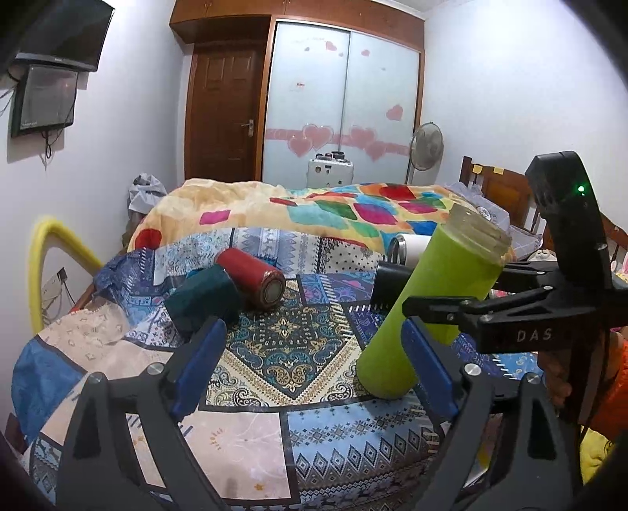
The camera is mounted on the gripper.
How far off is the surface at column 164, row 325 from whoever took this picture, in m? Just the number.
0.259
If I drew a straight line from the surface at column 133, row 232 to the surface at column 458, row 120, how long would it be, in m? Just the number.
2.647
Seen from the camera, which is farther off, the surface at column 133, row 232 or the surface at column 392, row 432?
surface at column 133, row 232
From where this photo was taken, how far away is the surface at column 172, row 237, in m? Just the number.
0.602
